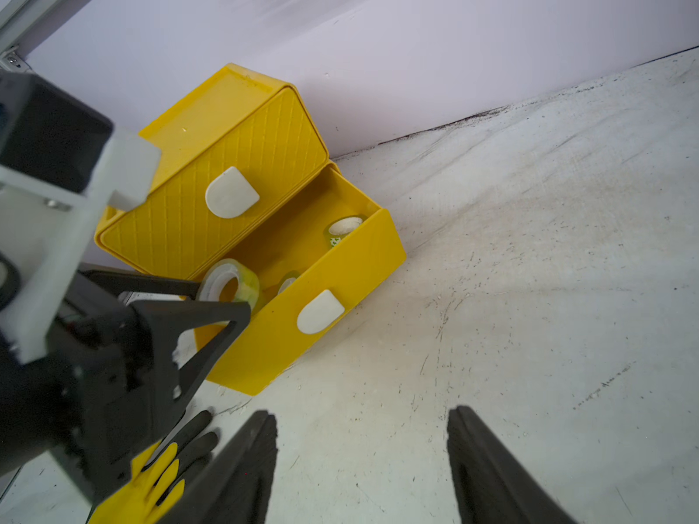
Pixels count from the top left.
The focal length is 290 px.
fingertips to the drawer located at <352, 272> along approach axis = 151 mm
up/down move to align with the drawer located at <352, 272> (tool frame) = down 33 mm
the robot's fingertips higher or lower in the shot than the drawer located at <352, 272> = lower
